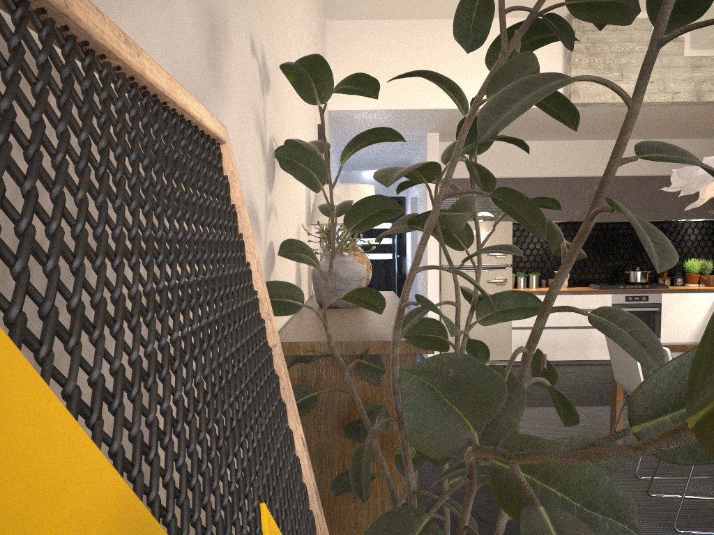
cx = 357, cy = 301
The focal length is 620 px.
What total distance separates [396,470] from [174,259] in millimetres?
1392

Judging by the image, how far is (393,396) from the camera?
124cm

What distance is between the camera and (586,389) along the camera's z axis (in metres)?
6.08

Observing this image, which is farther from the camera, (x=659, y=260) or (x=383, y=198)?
(x=383, y=198)

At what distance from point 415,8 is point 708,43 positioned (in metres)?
2.59

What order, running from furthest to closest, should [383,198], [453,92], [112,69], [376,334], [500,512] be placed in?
[376,334] > [383,198] > [453,92] > [500,512] > [112,69]

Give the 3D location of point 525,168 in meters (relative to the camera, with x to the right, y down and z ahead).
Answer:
(2.11, -1.66, 7.74)

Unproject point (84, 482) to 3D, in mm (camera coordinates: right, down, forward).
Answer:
(-125, 83, 283)

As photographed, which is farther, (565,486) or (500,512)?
(500,512)

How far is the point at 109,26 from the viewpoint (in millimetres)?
453

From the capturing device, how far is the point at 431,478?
3801 mm

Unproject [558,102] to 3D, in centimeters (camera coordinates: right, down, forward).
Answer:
(40, -39, 122)

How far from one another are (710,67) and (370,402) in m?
5.57

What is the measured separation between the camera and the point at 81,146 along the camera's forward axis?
0.39 meters

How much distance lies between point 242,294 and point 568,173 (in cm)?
769

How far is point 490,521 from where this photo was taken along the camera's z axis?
10.5ft

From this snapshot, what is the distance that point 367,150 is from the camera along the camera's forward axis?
27.3 feet

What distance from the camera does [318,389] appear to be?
1757 mm

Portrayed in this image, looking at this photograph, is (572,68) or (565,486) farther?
(572,68)

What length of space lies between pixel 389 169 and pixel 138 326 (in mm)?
923

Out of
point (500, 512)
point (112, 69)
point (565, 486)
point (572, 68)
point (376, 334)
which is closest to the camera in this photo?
point (112, 69)

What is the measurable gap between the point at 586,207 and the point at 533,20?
22.1 feet

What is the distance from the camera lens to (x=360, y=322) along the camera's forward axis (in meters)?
2.11
